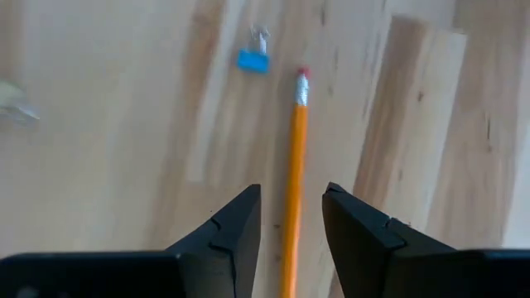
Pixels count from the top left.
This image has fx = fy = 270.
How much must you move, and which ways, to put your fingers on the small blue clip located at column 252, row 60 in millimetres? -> 20 millimetres to the left / 51 millimetres up / 42 millimetres forward
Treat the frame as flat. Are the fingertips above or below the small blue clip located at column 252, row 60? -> Below
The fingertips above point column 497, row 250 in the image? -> Yes
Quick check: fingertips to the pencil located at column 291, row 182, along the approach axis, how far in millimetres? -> Around 21 millimetres
